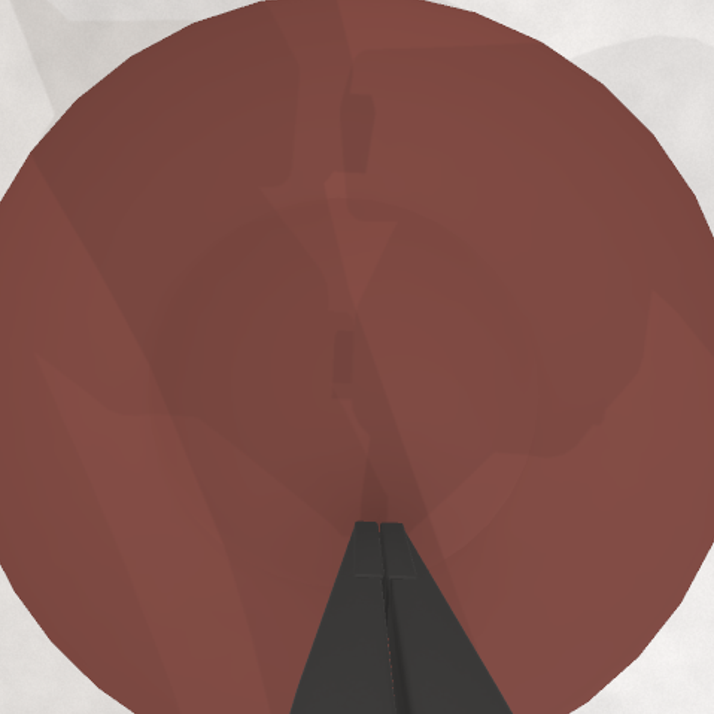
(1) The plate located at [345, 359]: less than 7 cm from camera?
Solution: No.
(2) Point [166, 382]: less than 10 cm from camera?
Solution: No.
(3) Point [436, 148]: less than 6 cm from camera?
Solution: No.
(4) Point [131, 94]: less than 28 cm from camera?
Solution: Yes.
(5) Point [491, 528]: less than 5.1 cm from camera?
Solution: No.
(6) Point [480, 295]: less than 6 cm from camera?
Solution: No.
